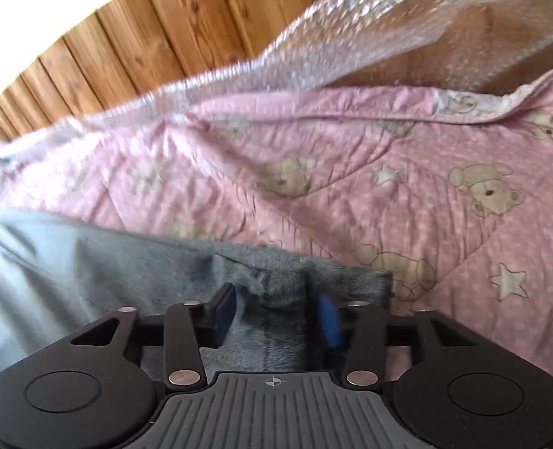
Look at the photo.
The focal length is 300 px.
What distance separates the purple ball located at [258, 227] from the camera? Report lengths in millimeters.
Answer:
no purple ball in this image
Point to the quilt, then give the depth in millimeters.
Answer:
[391, 161], 237 mm
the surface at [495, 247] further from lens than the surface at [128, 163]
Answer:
nope
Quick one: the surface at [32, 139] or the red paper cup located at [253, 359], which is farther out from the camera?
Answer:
no red paper cup visible
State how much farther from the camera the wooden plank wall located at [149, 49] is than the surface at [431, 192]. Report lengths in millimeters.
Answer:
approx. 118 mm
